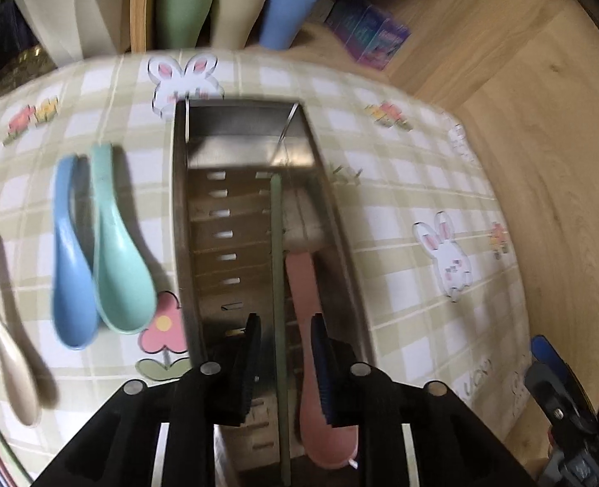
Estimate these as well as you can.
1. Check: the metal utensil tray at pixel [181, 210] nearer than 18cm to camera?
A: No B: Yes
B: Yes
2. Please identify which of the point at [412, 94] and the point at [394, 232] is nearest the camera.
A: the point at [412, 94] B: the point at [394, 232]
B: the point at [394, 232]
3. distance from camera to the point at [296, 126]?
A: 18cm B: 34cm C: 10cm
A: 18cm
4. Which is nearest the camera out of the point at [301, 432] and the point at [358, 190]?
A: the point at [358, 190] B: the point at [301, 432]
B: the point at [301, 432]
5. Tell me how far into the scene the point at [98, 272] sits, measured from the camera.
A: 1cm B: 6cm C: 12cm D: 3cm
C: 12cm
6. distance camera the point at [246, 295]
A: 11cm B: 16cm C: 23cm D: 32cm
B: 16cm
